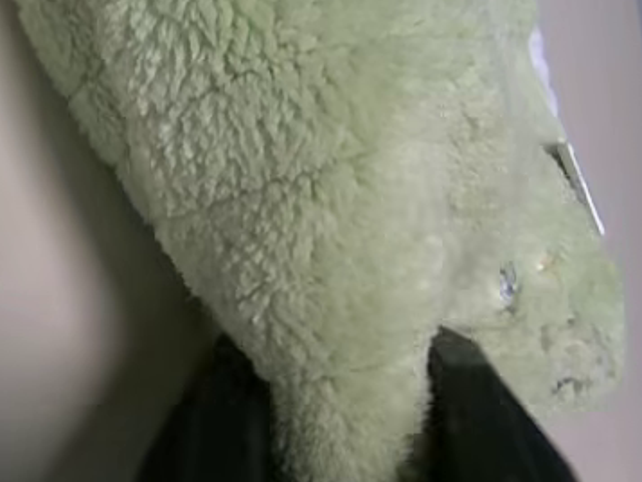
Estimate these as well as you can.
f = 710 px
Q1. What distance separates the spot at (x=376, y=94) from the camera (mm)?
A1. From the viewpoint of this photo, the spot at (x=376, y=94) is 97 millimeters away.

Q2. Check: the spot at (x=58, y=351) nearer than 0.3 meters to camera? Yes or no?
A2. yes

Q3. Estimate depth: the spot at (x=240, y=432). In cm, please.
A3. Relative to the camera, the spot at (x=240, y=432) sits at a depth of 8.8 centimeters.

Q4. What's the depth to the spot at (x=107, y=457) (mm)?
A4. In this image, the depth of the spot at (x=107, y=457) is roughly 129 millimeters.

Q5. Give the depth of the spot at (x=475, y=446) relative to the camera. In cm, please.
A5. The distance between the lens and the spot at (x=475, y=446) is 8.5 centimeters.

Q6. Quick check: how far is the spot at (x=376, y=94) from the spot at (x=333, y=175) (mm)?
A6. The spot at (x=376, y=94) and the spot at (x=333, y=175) sit about 13 millimeters from each other.

